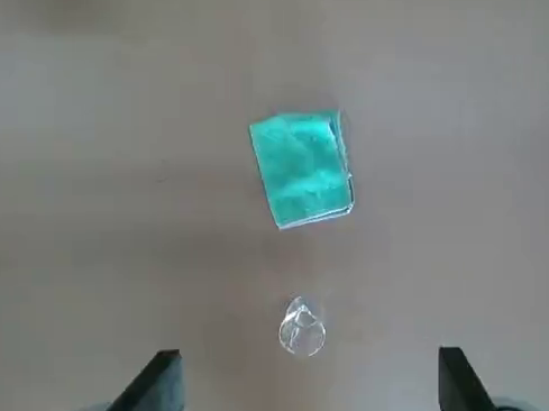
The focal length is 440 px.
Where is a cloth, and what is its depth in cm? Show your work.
Pixel: (303, 169)
Endpoints: (292, 113), (317, 220)
Apparent size = √((317 - 292)² + (220 - 113)²) = 110 px
Actual size ≈ 14.7 cm
Distance from the camera = focal length · actual size / apparent size = 440 · 14.7 / 110 = 58.8 cm
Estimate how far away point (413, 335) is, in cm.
63.1
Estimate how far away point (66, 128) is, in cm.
58.6
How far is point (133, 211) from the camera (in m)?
0.603
